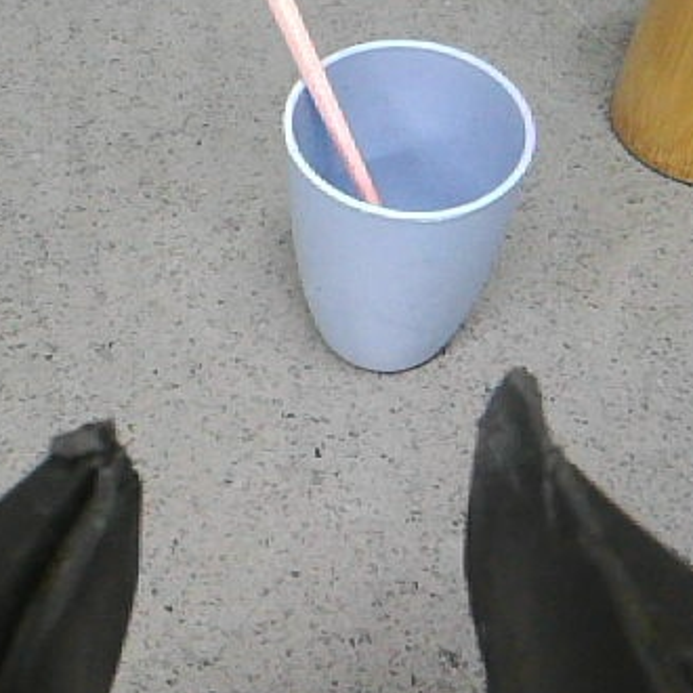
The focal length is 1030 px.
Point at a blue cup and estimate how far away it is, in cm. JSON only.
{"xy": [393, 271], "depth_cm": 31.8}
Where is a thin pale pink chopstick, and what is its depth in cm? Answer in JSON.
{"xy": [355, 164], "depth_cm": 34.0}
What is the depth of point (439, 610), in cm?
33.2
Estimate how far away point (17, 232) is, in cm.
42.5
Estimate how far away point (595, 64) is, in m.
0.499
